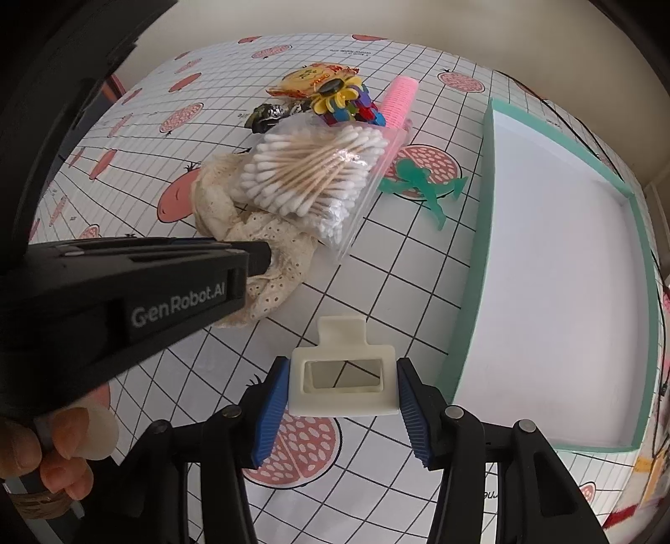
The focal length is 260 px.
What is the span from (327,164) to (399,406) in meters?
0.126

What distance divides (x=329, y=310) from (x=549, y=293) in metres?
0.157

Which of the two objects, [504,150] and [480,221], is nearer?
[480,221]

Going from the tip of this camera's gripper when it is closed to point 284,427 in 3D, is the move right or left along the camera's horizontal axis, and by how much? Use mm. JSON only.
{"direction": "left", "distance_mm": 33}

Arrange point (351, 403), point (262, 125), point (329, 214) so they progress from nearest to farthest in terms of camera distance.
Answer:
point (351, 403), point (329, 214), point (262, 125)

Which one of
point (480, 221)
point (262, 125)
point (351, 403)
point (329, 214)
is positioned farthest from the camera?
point (262, 125)

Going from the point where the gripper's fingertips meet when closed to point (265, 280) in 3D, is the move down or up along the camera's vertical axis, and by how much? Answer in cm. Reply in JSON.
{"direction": "up", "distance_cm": 4.4}

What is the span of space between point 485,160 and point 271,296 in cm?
19.2

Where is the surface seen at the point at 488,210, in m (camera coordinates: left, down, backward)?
(-0.093, -0.054, -0.137)

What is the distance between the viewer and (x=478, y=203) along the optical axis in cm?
16.6

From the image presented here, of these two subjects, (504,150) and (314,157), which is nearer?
(314,157)

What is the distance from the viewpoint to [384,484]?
0.391 feet

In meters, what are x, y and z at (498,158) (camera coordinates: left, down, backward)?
(-0.142, -0.122, -0.175)

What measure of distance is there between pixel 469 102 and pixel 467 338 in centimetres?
27.5

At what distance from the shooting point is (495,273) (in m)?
0.147

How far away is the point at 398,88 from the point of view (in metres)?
0.155

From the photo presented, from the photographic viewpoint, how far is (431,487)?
115 mm

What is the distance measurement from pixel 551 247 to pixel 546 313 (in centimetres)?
5.6

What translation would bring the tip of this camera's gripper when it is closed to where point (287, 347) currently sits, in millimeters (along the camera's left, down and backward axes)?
(32, -6, -17)

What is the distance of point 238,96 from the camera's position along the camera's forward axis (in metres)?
0.235

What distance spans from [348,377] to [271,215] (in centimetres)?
9.9

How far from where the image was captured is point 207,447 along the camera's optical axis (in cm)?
5.7

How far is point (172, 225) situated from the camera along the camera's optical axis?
18.0 centimetres

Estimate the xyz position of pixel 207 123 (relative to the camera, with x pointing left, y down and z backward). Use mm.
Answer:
(155, -202, -223)

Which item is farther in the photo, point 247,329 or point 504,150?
point 504,150

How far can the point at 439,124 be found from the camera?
19.4cm

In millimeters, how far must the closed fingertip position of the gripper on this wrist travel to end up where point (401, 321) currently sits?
44
